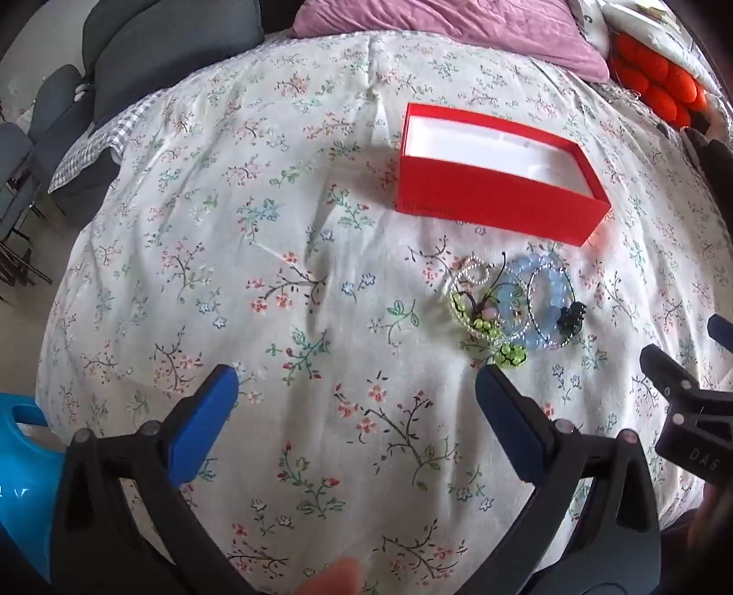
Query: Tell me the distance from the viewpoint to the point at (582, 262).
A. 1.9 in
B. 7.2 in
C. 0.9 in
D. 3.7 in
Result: B
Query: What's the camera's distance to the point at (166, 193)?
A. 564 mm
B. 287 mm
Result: B
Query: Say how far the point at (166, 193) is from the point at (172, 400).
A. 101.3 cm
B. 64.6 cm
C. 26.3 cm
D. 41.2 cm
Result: C
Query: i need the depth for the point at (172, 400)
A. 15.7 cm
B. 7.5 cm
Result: A
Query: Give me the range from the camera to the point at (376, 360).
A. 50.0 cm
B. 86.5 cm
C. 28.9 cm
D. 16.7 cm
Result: D
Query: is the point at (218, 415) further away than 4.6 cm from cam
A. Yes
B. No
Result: A
